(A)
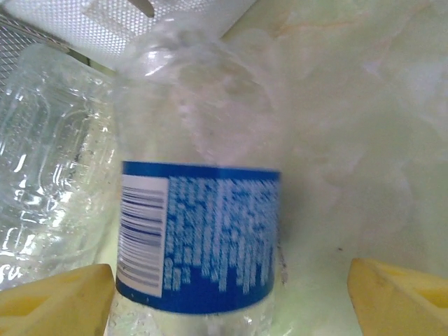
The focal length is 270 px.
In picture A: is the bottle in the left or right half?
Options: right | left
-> left
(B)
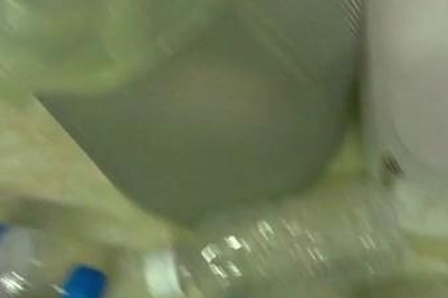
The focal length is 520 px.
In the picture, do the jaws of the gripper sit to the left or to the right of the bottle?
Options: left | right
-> left
